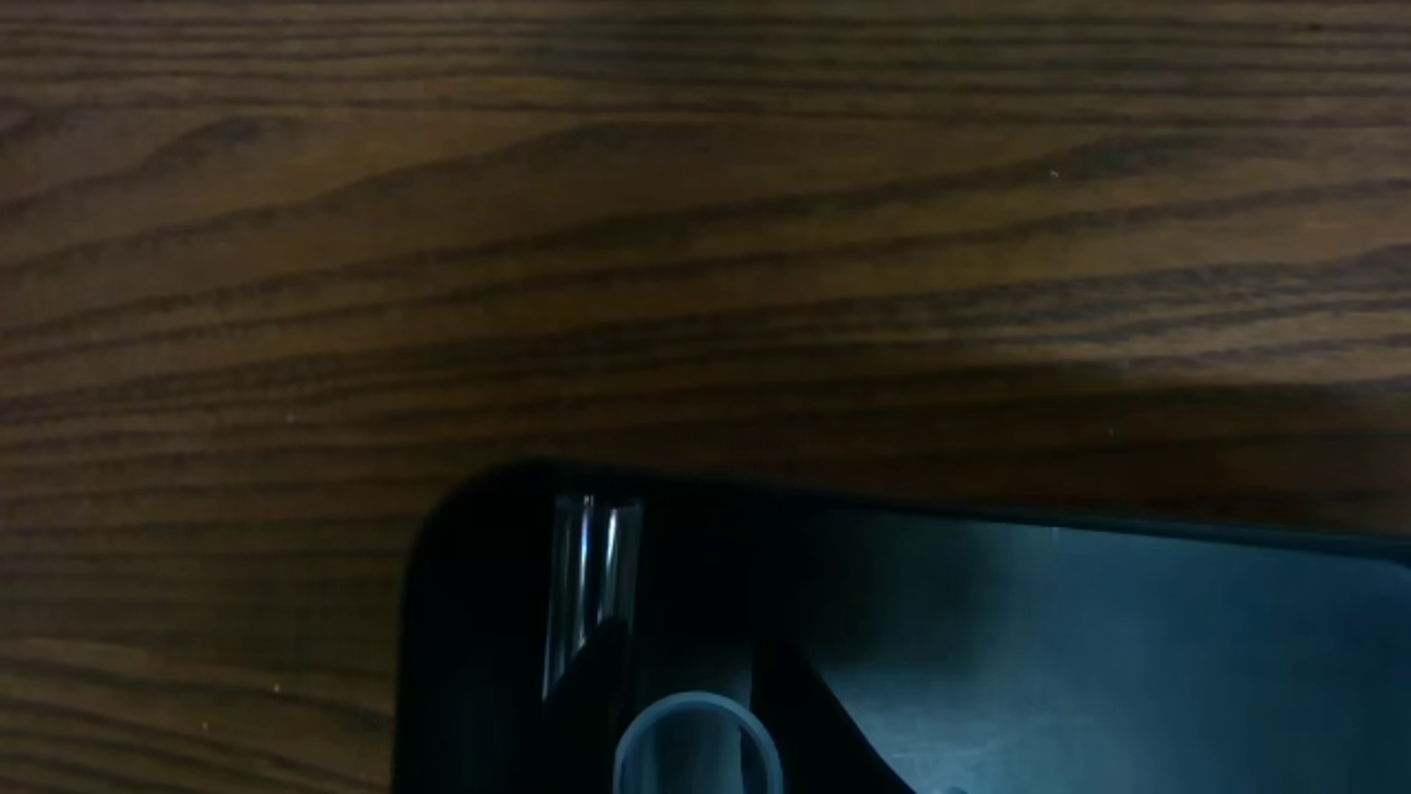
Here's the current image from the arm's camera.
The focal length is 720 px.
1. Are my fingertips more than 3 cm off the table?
yes
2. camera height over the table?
14.7 cm
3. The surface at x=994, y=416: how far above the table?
0.0 cm
